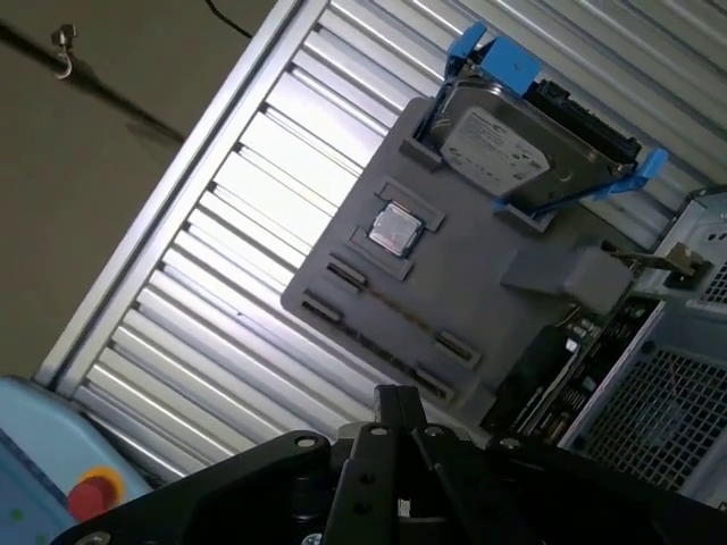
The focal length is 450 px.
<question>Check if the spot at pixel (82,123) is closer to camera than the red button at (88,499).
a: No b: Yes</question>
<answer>a</answer>
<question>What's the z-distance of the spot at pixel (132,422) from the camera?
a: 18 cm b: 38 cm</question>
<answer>b</answer>
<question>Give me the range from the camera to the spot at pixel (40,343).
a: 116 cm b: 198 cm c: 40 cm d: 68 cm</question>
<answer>a</answer>
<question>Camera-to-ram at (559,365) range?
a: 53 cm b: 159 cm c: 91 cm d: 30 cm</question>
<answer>d</answer>
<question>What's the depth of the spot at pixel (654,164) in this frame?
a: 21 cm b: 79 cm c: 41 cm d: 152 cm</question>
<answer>a</answer>
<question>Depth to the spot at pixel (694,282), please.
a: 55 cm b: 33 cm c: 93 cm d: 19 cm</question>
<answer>b</answer>
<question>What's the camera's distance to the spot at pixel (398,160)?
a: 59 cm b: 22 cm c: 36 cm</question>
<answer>c</answer>
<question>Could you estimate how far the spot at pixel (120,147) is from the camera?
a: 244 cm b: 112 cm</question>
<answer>b</answer>
